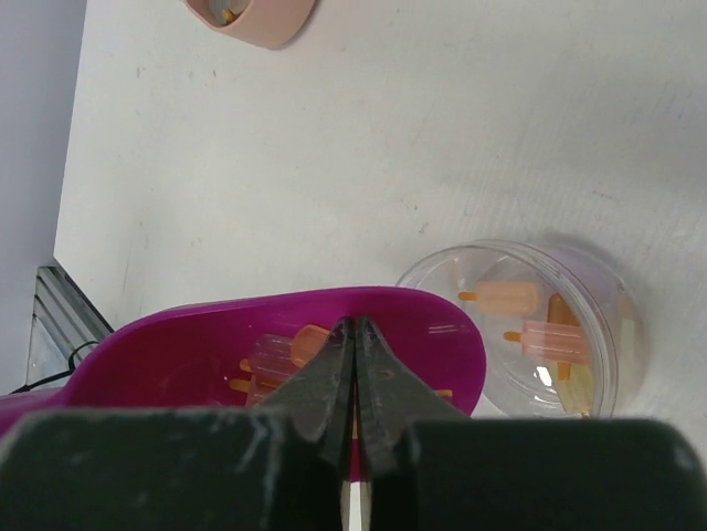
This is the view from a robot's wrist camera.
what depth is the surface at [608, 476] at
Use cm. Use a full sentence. Judging by eye, the surface at [608, 476] is 3.0 centimetres from the camera.
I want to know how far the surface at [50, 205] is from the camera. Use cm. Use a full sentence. The range from the camera to the surface at [50, 205] is 64.3 centimetres.
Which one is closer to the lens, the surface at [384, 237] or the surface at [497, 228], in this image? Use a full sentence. Checking the surface at [384, 237] against the surface at [497, 228], the one with less depth is the surface at [497, 228].
